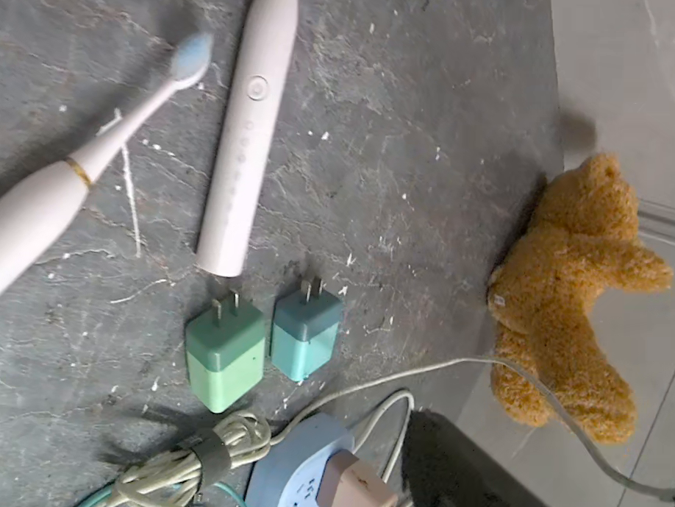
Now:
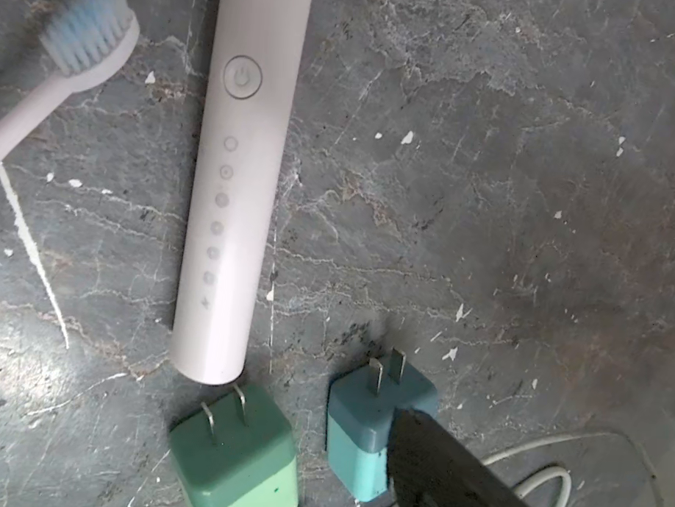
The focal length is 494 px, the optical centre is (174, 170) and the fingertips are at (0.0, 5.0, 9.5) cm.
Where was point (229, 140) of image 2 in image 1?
[249, 123]
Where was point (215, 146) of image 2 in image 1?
[238, 127]
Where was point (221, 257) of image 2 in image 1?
[237, 194]
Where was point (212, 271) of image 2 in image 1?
[232, 202]
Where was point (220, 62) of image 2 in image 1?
[244, 79]
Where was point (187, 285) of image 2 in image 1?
[214, 214]
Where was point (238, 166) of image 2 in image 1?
[252, 139]
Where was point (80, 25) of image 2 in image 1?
[193, 53]
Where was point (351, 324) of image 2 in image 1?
[289, 261]
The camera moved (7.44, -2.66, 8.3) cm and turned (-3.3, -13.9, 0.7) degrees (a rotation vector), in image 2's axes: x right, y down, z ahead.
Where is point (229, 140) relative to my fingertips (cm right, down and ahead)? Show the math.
In image 1: (249, 123)
Lens distortion: small
Without the rotation = (249, 123) rotated by (3.3, 13.9, -0.7) degrees = (379, 88)
Shift in x = 379 - 229 = 150 px
Pixels from centre = 379 - 174 = 205 px
Depth = (focal length * move right - pixels from centre * move ahead) / shift = (494 * 7.44 - 205 * 8.3) / 150 = (3675.36 - 1701.5) / 150 = 1973.86 / 150 = 13.2 cm
Right of the camera = (x - centre x) * depth / focal length = (229 - 174) * 13.2 / 494 = 1.5 cm
Down from the camera = (y - centre y) * depth / focal length = (140 - 170) * 13.2 / 494 = -0.8 cm
From the fingertips = (right, down, depth) - fingertips = (1.5, -0.8, 13.2) - (0.0, 5.0, 9.5) = (1.5, -5.8, 3.7) cm
Between the fingers? no
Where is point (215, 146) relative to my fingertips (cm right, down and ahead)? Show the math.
In image 1: (238, 127)
Lens distortion: small
Without the rotation = (238, 127) rotated by (3.3, 13.9, -0.7) degrees = (367, 93)
Shift in x = 367 - 215 = 152 px
Pixels from centre = 367 - 174 = 193 px
Depth = (focal length * move right - pixels from centre * move ahead) / shift = (494 * 7.44 - 193 * 8.3) / 152 = (3675.36 - 1601.9) / 152 = 2073.46 / 152 = 13.6 cm
Right of the camera = (x - centre x) * depth / focal length = (215 - 174) * 13.6 / 494 = 1.1 cm
Down from the camera = (y - centre y) * depth / focal length = (146 - 170) * 13.6 / 494 = -0.7 cm
From the fingertips = (right, down, depth) - fingertips = (1.1, -0.7, 13.6) - (0.0, 5.0, 9.5) = (1.1, -5.7, 4.1) cm
Between the fingers? no
